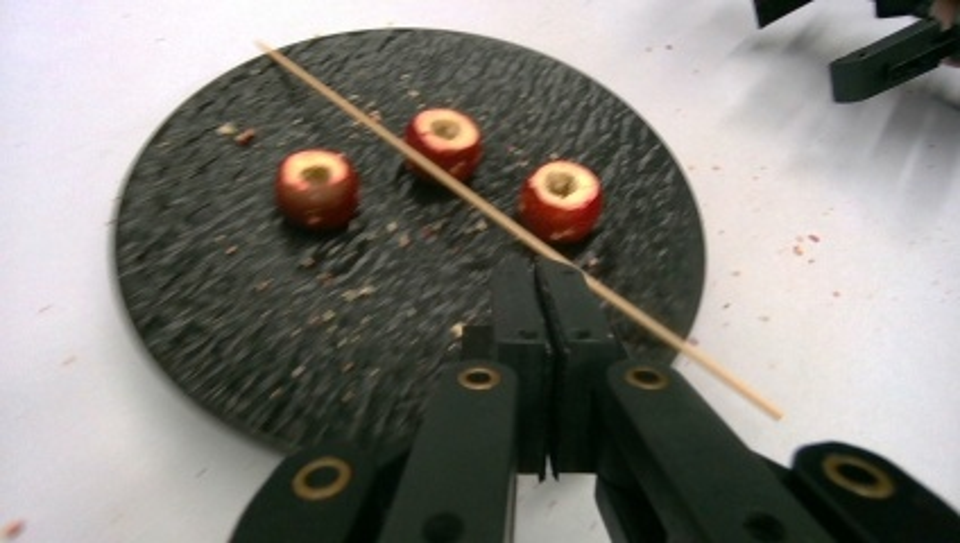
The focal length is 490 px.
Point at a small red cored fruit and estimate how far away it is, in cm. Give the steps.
Pixel: (318, 182)
Endpoints: (275, 190), (356, 190)
Span in pixels = 356 - 275 = 81 px
Physical span ~ 2.8 cm
Distance from the camera = focal length * physical span / span in pixels = 490 * 2.8 / 81 = 16.9 cm
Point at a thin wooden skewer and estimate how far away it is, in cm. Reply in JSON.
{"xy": [707, 360], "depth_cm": 17.9}
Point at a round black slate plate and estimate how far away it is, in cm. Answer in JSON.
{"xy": [295, 322], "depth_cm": 15.5}
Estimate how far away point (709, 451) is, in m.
0.056
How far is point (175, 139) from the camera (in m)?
0.184
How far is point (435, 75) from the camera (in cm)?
23.5
